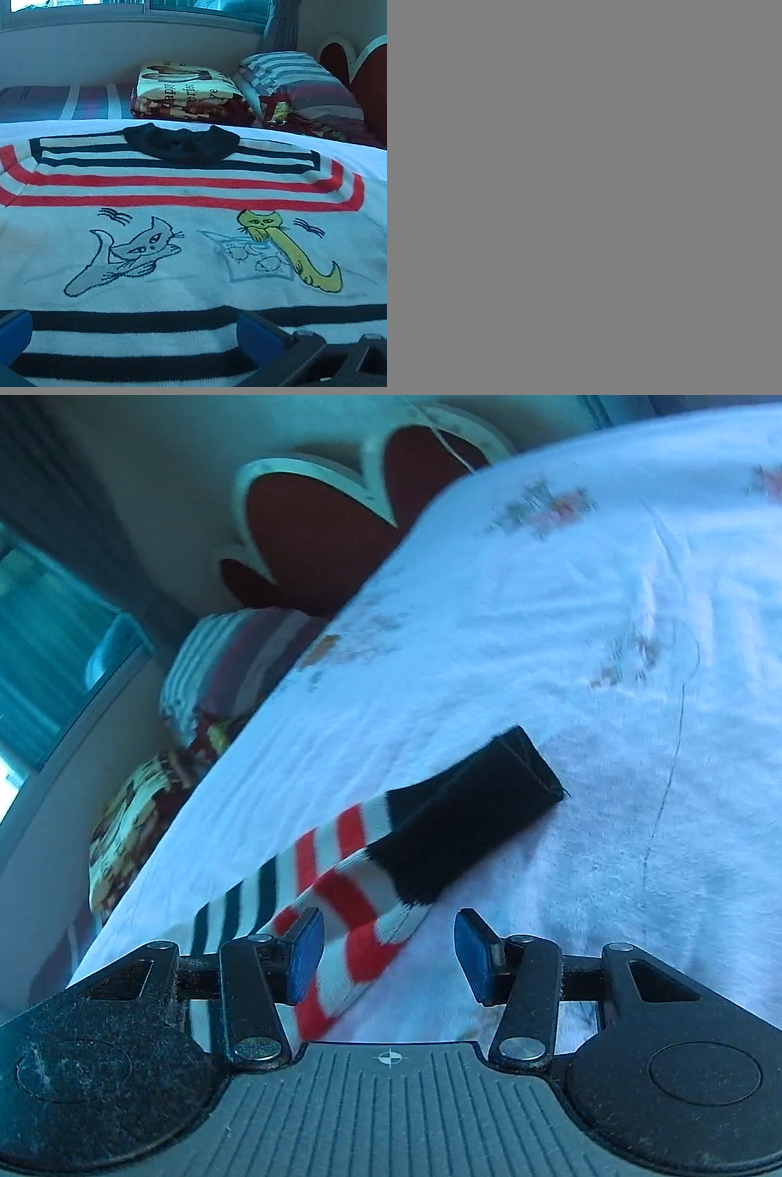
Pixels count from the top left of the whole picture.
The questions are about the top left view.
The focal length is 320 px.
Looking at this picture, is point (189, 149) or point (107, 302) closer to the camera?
point (107, 302)

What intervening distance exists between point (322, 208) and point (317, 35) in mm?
1995

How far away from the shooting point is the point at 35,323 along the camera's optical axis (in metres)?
0.17

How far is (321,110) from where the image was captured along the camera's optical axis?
4.482 feet

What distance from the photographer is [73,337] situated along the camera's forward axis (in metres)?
0.17

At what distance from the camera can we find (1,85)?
1552 mm

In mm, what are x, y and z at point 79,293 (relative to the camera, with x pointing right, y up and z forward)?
(-78, -69, 200)

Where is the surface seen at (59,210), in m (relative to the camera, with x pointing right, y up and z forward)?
(-0.122, -0.014, 0.270)

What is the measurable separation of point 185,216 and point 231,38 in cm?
183.6

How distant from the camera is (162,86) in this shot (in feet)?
4.20

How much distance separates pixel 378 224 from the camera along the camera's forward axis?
331 mm

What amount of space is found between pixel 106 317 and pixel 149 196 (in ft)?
0.49

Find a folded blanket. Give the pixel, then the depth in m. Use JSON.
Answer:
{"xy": [186, 90], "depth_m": 1.261}

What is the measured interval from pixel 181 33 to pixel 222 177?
165.6 cm

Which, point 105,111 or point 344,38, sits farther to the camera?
point 344,38

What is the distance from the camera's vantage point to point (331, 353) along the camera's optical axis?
8.3 cm

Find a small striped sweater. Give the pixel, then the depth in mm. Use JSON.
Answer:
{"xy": [144, 247], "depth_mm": 251}

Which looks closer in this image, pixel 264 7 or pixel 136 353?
pixel 136 353

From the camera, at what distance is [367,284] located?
0.837ft
